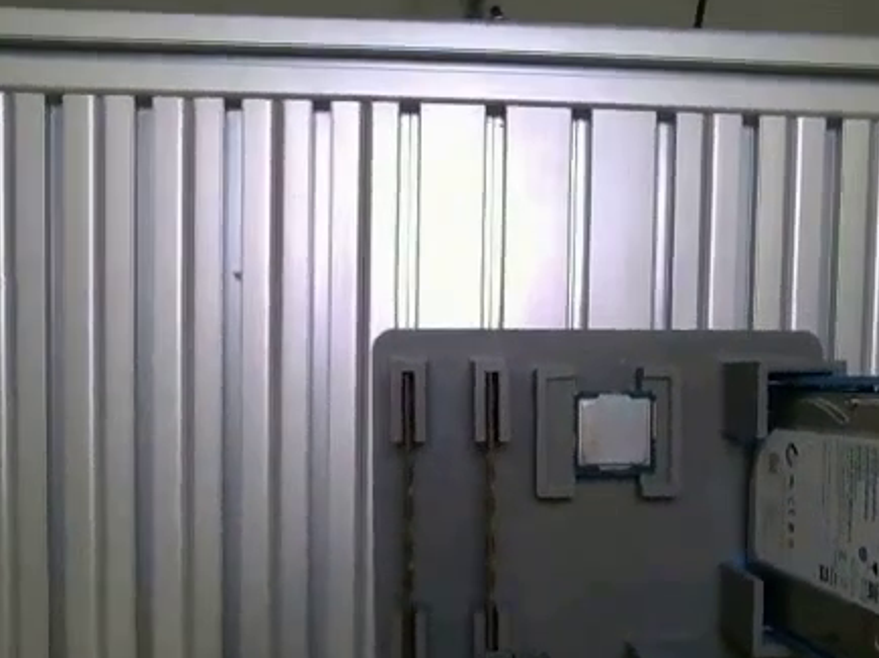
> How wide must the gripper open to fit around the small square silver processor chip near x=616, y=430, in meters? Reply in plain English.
To fit around the small square silver processor chip near x=616, y=430, the fingers should spread 0.033 meters.
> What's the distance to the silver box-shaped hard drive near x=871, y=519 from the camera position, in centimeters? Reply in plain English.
The silver box-shaped hard drive near x=871, y=519 appears at a camera distance of 26.9 centimeters.
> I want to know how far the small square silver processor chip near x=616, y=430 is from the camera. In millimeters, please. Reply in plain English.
The range from the camera to the small square silver processor chip near x=616, y=430 is 353 millimeters.
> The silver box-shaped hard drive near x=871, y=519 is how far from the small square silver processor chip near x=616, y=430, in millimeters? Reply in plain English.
The distance from the small square silver processor chip near x=616, y=430 to the silver box-shaped hard drive near x=871, y=519 is 113 millimeters.
